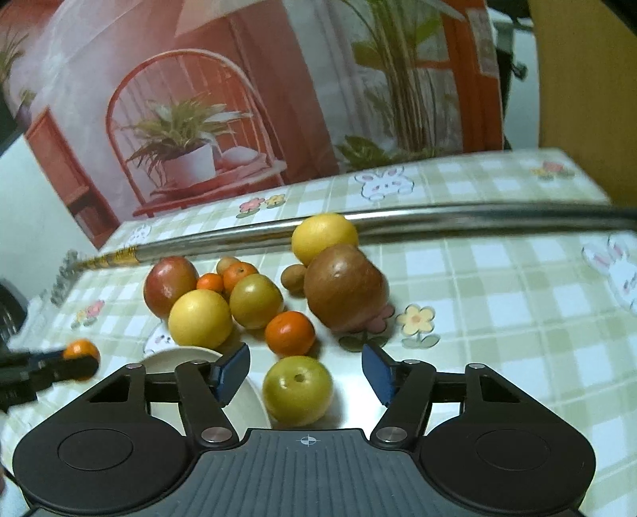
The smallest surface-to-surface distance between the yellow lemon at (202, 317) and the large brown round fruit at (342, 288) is 0.07 metres.
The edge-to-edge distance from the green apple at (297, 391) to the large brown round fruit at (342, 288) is 0.03 metres.
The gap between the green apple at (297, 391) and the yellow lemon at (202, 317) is 0.08 metres.
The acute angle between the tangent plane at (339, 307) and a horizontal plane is 65°.
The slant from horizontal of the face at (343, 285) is 38°.
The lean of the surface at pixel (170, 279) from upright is 55°.
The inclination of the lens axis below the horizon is 39°.
